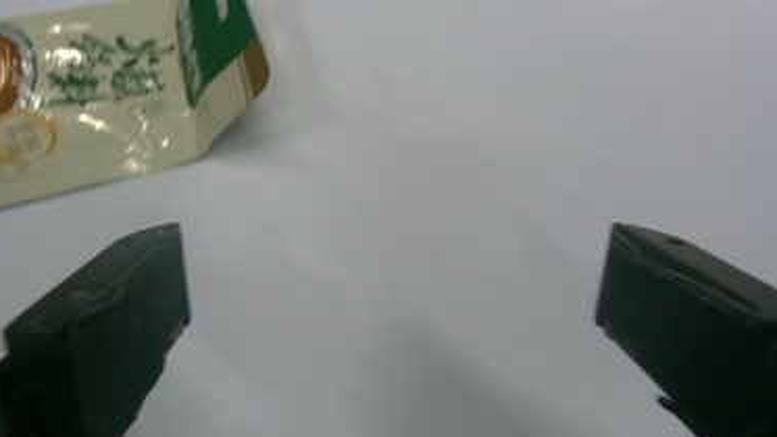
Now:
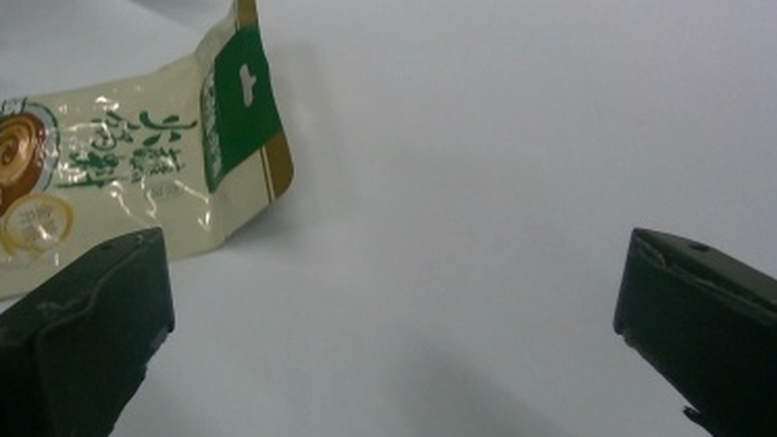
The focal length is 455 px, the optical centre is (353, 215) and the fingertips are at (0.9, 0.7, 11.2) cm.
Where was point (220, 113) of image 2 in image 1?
[196, 29]
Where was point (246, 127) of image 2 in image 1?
[223, 40]
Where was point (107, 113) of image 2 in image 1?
[82, 36]
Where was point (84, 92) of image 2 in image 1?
[56, 15]
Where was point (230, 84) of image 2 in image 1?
[204, 2]
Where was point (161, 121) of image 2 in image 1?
[139, 44]
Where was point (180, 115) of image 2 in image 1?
[157, 39]
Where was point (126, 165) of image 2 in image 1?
[106, 85]
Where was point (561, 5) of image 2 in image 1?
out of view
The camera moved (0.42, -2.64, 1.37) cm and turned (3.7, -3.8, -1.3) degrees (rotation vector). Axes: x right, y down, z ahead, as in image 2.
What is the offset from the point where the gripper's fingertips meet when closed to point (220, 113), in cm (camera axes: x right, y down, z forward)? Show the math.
In image 1: (196, 29)
Lens distortion: small
Without the rotation = (196, 29) rotated by (-3.7, 3.8, 1.3) degrees = (236, 63)
Parallax in y = 63 − 113 = -50 px
Pixels from centre = 63 − 215 = -152 px
Depth = (focal length × move down − pixels from centre × move ahead) / parallax = (455 × (-2.64) − (-152) × 1.37) / (-50) = (-1201.2 − (-208.24)) / (-50) = -992.96 / (-50) = 19.9 cm
Right of the camera = (x − centre x) × depth / focal length = (220 − 353) × 19.9 / 455 = -5.8 cm
Down from the camera = (y − centre y) × depth / focal length = (113 − 215) × 19.9 / 455 = -4.5 cm
From the fingertips = (right, down, depth) − fingertips = (-5.8, -4.5, 19.9) − (0.9, 0.7, 11.2) = (-6.7, -5.2, 8.7) cm
Is that point where the fingertips would close? no
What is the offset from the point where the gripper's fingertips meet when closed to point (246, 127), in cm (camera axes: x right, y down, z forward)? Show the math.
In image 1: (223, 40)
Lens distortion: small
Without the rotation = (223, 40) rotated by (-3.7, 3.8, 1.3) degrees = (261, 73)
Parallax in y = 73 − 127 = -54 px
Pixels from centre = 73 − 215 = -142 px
Depth = (focal length × move down − pixels from centre × move ahead) / parallax = (455 × (-2.64) − (-142) × 1.37) / (-54) = (-1201.2 − (-194.54)) / (-54) = -1006.66 / (-54) = 18.6 cm
Right of the camera = (x − centre x) × depth / focal length = (246 − 353) × 18.6 / 455 = -4.4 cm
Down from the camera = (y − centre y) × depth / focal length = (127 − 215) × 18.6 / 455 = -3.6 cm
From the fingertips = (right, down, depth) − fingertips = (-4.4, -3.6, 18.6) − (0.9, 0.7, 11.2) = (-5.3, -4.3, 7.4) cm
Is that point where the fingertips would close? no
